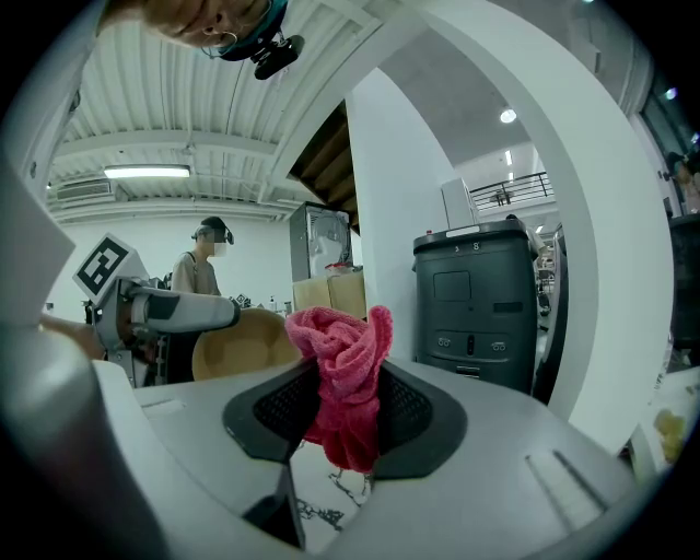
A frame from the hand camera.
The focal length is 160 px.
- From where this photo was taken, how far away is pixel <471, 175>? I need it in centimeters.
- About 379.9 cm.
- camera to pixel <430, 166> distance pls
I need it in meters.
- Roughly 1.566 m from the viewpoint.
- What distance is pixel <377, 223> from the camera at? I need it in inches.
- It's roughly 34.5 in from the lens.
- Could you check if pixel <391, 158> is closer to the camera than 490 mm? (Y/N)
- N
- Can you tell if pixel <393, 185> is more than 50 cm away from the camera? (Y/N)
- Y
